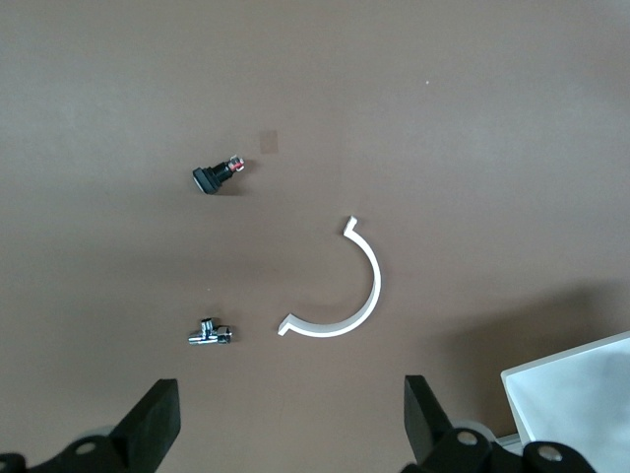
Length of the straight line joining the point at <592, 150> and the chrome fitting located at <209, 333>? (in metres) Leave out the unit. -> 0.573
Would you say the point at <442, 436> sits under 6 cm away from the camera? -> no
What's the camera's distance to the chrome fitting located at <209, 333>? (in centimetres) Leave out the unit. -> 54.8
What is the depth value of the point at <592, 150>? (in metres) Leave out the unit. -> 0.490
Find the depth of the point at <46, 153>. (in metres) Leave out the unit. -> 0.518
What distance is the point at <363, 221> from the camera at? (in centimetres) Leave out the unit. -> 52.0
